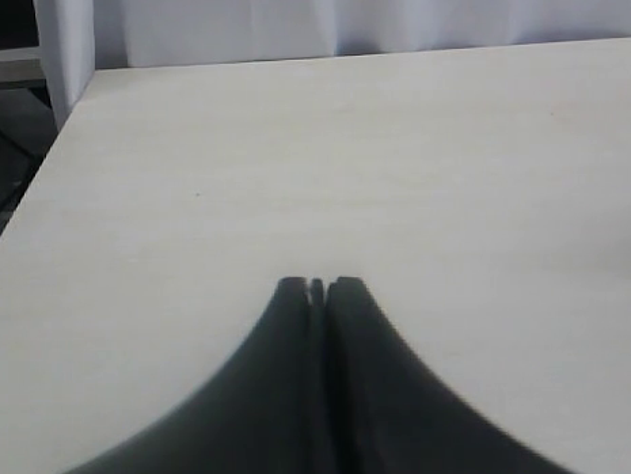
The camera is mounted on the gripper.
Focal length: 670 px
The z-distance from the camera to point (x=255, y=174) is 50.0 cm.
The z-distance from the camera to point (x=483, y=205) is 45.3 cm.
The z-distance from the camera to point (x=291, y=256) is 42.3 cm.
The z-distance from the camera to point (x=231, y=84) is 62.5 cm.
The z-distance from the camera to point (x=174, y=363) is 36.1 cm.
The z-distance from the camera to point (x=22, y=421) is 33.9 cm.
